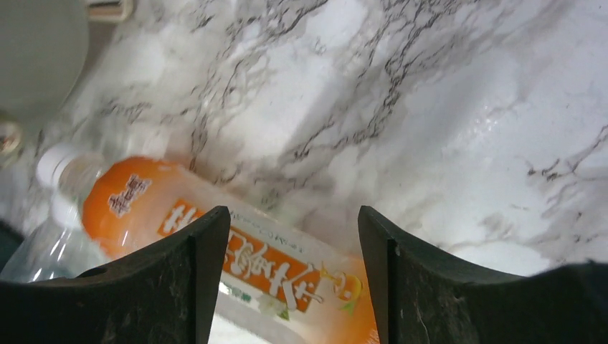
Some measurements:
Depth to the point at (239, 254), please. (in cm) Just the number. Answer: 15.2
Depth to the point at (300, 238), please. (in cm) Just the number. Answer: 16.7
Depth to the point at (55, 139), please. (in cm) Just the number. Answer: 22.5
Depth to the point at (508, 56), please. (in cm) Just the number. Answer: 15.0
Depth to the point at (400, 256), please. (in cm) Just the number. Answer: 8.6
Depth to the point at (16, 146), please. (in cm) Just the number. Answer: 16.4
